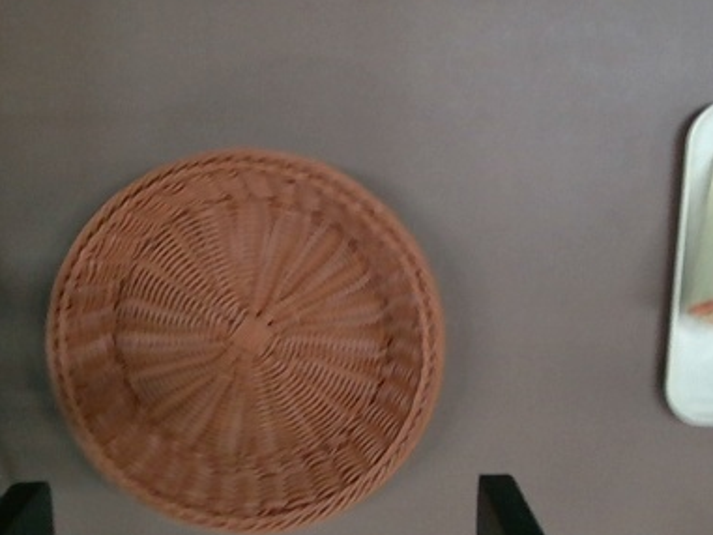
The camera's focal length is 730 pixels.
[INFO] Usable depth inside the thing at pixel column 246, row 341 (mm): 45
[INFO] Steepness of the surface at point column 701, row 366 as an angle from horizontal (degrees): 1
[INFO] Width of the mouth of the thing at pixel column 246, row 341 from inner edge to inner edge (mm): 274
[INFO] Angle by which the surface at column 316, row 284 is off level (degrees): 1
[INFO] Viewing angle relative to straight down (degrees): 10
